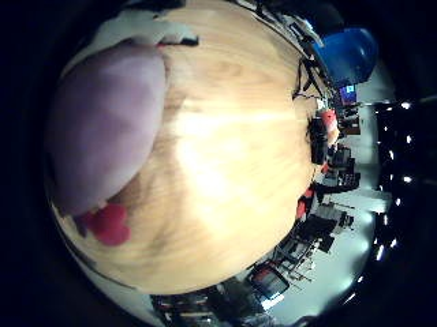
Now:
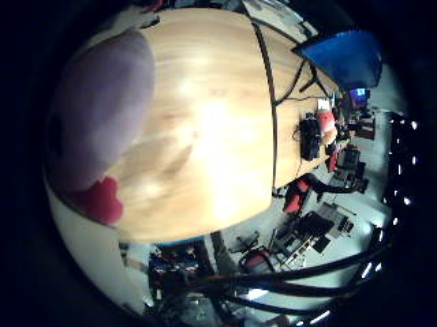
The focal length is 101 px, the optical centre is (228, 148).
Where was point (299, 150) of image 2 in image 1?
[310, 153]
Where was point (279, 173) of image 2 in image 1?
[297, 184]
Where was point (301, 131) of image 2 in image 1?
[310, 132]
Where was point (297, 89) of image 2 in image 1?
[302, 87]
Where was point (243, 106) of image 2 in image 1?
[267, 95]
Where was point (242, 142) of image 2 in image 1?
[271, 149]
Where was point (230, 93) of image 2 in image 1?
[248, 72]
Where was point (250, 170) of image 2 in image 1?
[280, 190]
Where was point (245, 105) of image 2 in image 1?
[269, 93]
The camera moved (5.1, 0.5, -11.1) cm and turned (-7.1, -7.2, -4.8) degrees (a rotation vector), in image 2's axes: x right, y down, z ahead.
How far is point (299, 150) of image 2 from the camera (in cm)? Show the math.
Same point in image 1: (310, 153)
Lens distortion: too large to triangulate
Depth by eye ≈ 42.2 cm
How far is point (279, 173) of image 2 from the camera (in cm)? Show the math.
Same point in image 1: (297, 184)
Lens distortion: too large to triangulate
Depth by eye ≈ 39.2 cm
